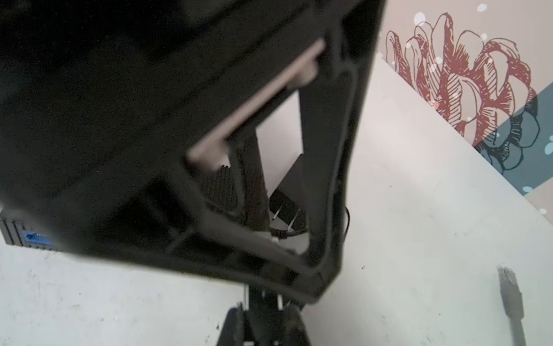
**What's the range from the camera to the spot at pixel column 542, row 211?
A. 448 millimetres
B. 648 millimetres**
A

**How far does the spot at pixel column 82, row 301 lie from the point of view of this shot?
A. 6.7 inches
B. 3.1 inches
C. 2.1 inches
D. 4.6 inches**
A

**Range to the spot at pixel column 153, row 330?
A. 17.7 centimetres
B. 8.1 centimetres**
A

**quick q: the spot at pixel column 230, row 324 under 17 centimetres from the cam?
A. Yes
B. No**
A

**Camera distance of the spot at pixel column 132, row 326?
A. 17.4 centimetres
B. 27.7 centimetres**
A

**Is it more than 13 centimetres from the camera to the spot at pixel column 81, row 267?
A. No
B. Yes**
B

